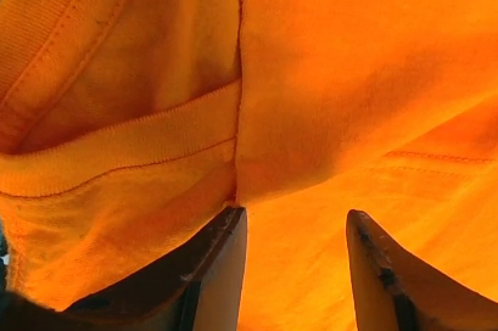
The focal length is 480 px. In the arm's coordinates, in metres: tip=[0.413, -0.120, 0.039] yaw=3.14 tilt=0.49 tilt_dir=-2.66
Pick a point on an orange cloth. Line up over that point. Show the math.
Orange cloth: at (302, 45)
Where the gripper would land: (284, 198)
Gap right in the image ≈ 0.010 m
Gap up in the image ≈ 0.048 m
Image right, in the arm's axes = (cos(yaw), sin(yaw)) = (cos(3.14), sin(3.14)) = (-1.000, 0.002)
Image up, in the arm's axes = (-sin(yaw), cos(yaw)) = (-0.002, -1.000)
Move = gap right × image right + gap up × image up = 0.010 × (-1.000, 0.002) + 0.048 × (-0.002, -1.000) = (-0.010, -0.048) m
New position = tip + move = (0.413, -0.120) + (-0.010, -0.048) = (0.403, -0.168) m
Length of the move = √((-0.010)² + (-0.048)²) = 0.049 m
Lined up to begin with (within 0.02 m)? 0.049 ≥ 0.02, so no
